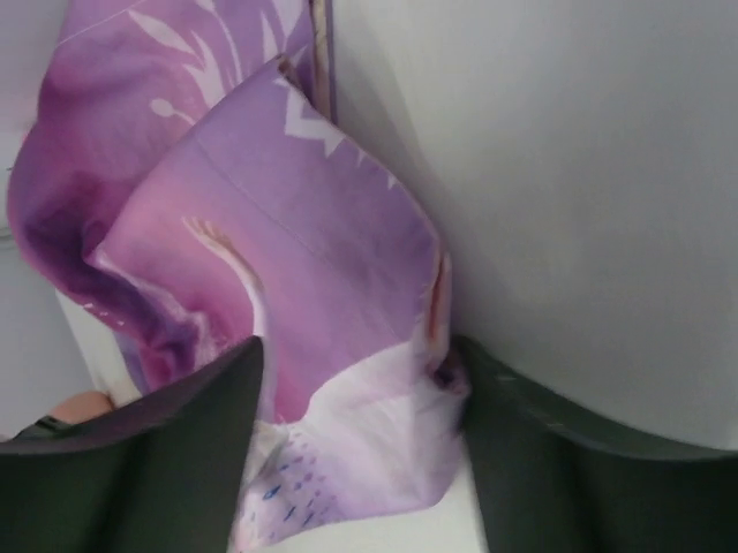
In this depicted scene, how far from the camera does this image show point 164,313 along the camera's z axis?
27.8cm

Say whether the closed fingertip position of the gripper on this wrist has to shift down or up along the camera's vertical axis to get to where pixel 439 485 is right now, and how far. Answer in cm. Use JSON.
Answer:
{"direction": "down", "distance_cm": 4.9}

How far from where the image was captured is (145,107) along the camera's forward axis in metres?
0.226

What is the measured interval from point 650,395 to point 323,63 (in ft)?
0.430

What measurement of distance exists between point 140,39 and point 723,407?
255 millimetres

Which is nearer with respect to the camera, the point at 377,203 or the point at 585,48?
the point at 585,48

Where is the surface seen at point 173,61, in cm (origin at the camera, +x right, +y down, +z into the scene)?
(-9.0, -10.0, 20.5)

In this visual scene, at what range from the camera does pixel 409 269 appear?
0.133m

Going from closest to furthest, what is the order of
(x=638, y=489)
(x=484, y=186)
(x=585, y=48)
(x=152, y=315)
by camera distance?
(x=638, y=489) < (x=585, y=48) < (x=484, y=186) < (x=152, y=315)

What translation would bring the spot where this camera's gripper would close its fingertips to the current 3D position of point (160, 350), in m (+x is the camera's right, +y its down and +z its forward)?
(-0.134, 0.026, 0.148)

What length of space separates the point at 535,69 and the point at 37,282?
0.848 meters

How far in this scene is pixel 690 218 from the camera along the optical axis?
88 mm

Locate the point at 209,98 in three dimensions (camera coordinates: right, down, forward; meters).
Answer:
(-0.070, -0.080, 0.197)

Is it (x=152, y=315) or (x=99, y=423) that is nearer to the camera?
(x=99, y=423)

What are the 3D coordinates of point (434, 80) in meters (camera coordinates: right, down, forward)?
(0.017, -0.053, 0.118)

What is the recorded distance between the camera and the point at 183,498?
0.082 meters

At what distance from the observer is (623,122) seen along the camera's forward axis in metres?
0.091

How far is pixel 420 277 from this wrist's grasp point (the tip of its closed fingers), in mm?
33

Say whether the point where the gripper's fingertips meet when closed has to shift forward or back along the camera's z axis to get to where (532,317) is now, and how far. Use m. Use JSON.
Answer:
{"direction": "back", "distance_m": 0.029}

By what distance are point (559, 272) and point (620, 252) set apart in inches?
0.59

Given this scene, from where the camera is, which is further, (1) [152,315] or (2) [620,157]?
(1) [152,315]

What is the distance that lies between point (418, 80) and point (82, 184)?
22.3 centimetres

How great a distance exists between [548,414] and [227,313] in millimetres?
188

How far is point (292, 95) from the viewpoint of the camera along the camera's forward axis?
140mm

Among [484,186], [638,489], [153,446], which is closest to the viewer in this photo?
[638,489]

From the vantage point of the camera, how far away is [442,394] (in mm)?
138

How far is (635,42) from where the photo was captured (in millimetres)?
85
